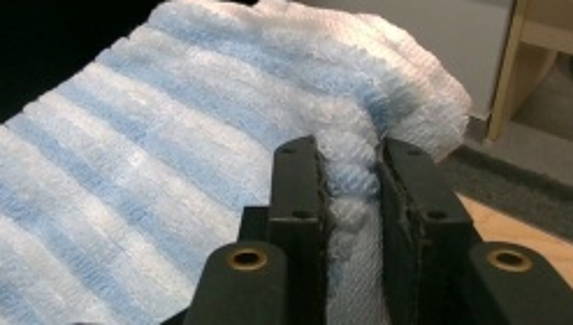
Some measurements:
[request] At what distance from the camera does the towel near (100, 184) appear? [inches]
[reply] 5.4in
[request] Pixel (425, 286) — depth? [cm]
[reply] 7.6cm
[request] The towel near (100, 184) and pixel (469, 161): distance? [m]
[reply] 1.382m
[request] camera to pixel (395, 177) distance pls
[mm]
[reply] 93mm
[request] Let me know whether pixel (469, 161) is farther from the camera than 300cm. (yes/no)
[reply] no
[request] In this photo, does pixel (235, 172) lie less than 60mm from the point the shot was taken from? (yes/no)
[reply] no
